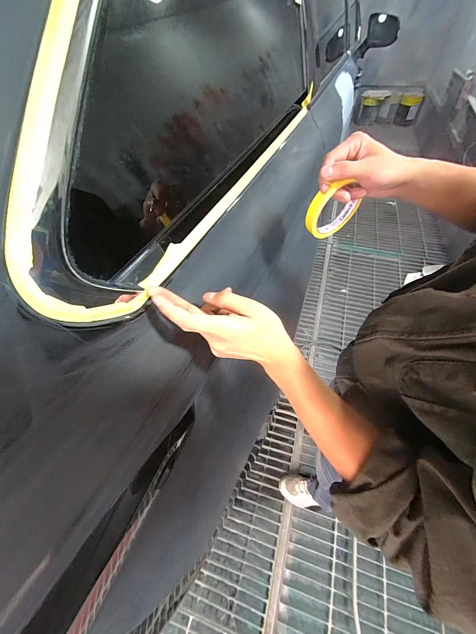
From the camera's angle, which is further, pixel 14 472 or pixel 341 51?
pixel 341 51

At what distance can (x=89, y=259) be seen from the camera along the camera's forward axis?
65.1cm

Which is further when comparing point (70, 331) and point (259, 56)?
point (259, 56)

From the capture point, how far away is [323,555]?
104.2 centimetres

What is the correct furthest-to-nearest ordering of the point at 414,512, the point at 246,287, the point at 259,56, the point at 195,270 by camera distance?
the point at 259,56
the point at 246,287
the point at 195,270
the point at 414,512

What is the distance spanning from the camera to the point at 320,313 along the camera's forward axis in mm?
1761

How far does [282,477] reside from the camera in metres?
1.197

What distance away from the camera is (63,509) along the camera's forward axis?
22.0cm

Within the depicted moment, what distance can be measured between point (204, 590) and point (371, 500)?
121.0 cm

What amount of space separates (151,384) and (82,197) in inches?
20.65

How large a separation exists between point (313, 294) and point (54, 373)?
5.885 feet

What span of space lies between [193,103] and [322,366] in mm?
1488

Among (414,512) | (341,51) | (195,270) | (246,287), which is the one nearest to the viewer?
(414,512)

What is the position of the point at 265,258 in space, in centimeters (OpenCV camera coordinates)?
(5.0, -10.8, 47.4)

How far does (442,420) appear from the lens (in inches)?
9.17

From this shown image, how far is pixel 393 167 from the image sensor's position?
32.2 cm

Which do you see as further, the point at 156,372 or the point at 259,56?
the point at 259,56

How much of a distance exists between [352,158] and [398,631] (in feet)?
4.966

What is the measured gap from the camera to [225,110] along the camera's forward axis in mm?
1462

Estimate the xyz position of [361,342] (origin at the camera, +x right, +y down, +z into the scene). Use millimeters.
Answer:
(168, 35, 352)

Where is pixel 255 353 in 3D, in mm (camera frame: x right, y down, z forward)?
(20, 42, 297)

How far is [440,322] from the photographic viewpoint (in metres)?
0.259

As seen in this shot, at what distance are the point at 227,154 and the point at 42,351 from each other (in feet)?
6.572
